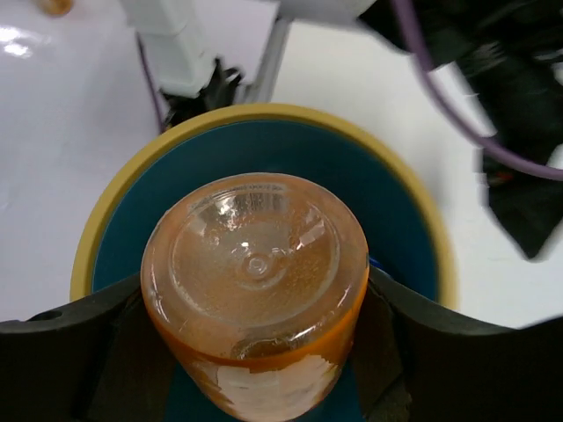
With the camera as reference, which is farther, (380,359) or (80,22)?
(80,22)

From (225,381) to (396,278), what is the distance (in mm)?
224

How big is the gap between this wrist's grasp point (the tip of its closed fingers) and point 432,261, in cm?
13.4

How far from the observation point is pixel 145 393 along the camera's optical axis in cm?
9.7

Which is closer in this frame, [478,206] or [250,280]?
[250,280]

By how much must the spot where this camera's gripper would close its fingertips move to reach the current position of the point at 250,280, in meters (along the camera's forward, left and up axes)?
(-0.053, 0.002, -0.001)

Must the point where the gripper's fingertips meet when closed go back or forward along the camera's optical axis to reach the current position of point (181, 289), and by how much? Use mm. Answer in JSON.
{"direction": "back", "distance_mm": 55}

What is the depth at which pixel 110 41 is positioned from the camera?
23.68 inches

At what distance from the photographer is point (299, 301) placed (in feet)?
0.297

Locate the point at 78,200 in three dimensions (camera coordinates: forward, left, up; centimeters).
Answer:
(51.5, 30.6, 2.3)

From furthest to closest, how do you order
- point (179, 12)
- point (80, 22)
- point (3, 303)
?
point (80, 22) → point (3, 303) → point (179, 12)

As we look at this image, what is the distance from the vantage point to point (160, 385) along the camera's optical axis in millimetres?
109

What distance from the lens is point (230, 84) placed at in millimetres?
531

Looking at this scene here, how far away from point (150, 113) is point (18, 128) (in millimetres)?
218

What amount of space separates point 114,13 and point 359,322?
72.9cm

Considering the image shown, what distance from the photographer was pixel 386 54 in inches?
23.31

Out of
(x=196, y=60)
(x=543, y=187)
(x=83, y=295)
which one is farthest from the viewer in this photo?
(x=196, y=60)

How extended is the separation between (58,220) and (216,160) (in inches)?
14.15

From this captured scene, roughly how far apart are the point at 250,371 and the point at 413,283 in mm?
202

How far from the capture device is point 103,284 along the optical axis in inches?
9.45

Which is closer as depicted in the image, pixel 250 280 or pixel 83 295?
pixel 250 280

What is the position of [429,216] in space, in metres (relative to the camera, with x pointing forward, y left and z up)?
(0.228, -0.098, 0.000)

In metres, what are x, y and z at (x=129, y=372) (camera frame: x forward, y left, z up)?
(0.087, 0.039, -0.040)

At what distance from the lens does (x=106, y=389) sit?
0.076 m

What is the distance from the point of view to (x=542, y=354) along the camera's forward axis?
0.039m

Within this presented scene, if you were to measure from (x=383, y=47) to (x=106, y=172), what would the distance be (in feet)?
1.662

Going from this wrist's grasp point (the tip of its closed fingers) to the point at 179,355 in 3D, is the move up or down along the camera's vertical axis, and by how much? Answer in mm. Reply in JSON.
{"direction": "down", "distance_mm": 21}
